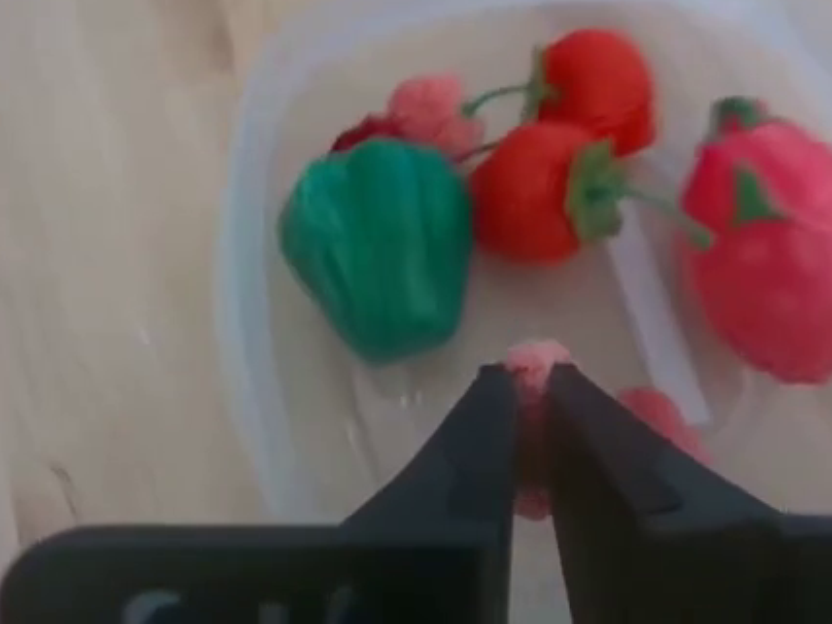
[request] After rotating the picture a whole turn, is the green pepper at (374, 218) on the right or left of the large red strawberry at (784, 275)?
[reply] left
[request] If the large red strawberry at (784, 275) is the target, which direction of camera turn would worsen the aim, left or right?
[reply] left
